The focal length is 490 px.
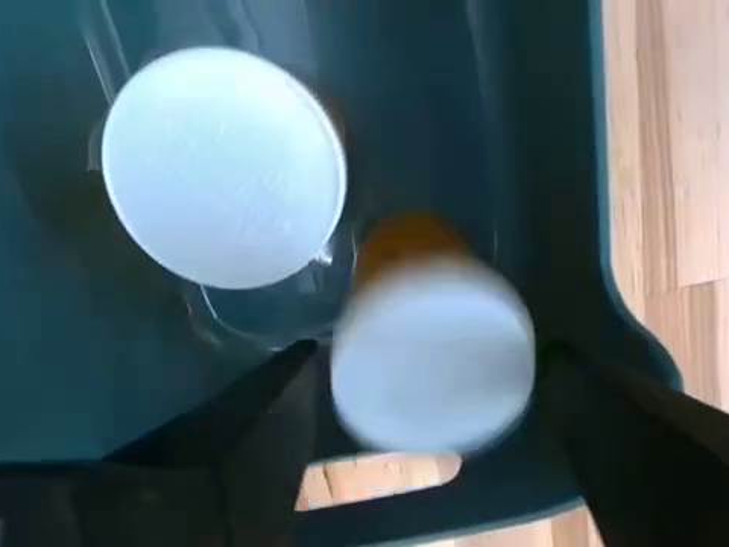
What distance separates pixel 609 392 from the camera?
0.08 metres

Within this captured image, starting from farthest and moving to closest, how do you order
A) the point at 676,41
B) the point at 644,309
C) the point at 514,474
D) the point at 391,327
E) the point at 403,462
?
the point at 403,462, the point at 644,309, the point at 676,41, the point at 514,474, the point at 391,327

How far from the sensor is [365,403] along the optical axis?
9.2 centimetres

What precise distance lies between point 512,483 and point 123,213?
0.340 ft

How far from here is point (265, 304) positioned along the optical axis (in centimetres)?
17.2

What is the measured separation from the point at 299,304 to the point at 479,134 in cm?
8.2

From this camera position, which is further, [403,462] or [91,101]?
[403,462]

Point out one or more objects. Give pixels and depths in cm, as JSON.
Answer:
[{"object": "white cap", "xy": [430, 365], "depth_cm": 8.9}]

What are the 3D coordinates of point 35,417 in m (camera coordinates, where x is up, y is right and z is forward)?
(-0.032, -0.072, 0.112)

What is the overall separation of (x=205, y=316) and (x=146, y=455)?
0.382 ft

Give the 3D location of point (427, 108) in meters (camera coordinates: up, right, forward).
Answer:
(0.050, 0.019, 0.149)

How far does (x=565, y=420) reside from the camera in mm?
91

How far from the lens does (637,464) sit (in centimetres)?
6.9

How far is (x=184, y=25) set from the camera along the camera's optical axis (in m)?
0.14

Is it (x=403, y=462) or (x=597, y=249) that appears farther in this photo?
(x=403, y=462)

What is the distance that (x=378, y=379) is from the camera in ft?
0.30

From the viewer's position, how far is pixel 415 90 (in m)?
0.15

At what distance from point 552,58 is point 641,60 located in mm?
53
